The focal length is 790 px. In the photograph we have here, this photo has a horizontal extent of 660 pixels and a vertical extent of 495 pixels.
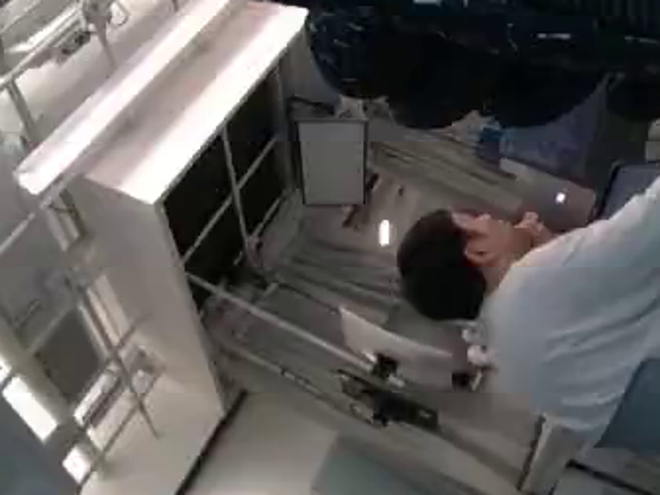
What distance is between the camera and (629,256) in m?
1.216

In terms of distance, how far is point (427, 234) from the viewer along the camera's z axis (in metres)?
1.519

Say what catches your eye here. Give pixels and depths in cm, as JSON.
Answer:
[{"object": "seated person", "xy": [633, 293], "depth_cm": 124.0}]

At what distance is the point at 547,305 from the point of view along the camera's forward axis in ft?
4.258

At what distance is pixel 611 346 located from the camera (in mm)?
1256

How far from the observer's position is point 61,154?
9.693 feet

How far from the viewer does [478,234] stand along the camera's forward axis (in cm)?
150.9

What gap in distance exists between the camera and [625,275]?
122.8cm

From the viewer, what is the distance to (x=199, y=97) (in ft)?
11.627

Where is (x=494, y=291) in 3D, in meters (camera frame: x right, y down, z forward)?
(0.311, 0.083, 1.473)

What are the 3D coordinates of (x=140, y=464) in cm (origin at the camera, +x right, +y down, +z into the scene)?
(-102.3, 118.8, 458.8)
